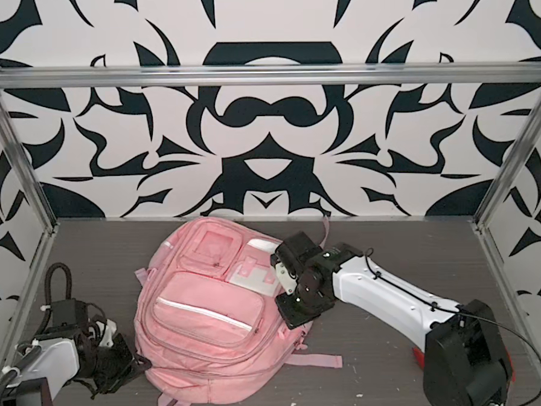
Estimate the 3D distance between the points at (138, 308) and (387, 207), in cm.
73.3
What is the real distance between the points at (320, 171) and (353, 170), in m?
0.086
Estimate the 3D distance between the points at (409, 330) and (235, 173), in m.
0.712
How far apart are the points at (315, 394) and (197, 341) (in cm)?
26.4
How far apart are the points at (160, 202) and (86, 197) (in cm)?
19.8
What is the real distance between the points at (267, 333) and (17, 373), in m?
0.501
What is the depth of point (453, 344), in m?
0.529
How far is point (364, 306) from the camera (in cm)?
66.1
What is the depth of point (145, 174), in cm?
118.3
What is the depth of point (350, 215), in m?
1.288
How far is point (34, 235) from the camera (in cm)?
126.6
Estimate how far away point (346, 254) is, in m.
0.705
